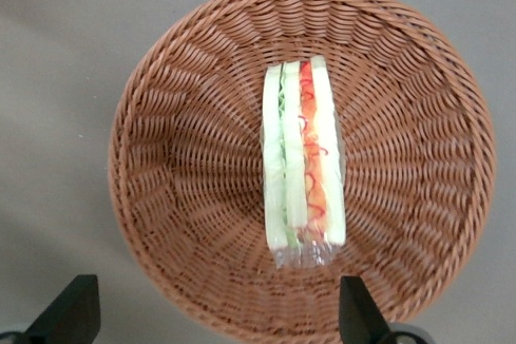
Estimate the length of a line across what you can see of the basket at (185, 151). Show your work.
Physical size: about 28.9 cm
Edges: (120, 227), (481, 96)
Size in the image = sqrt((481 - 120)^2 + (227 - 96)^2) = 384 px
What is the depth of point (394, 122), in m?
0.336
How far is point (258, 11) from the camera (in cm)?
30.0
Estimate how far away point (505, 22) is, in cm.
33.4
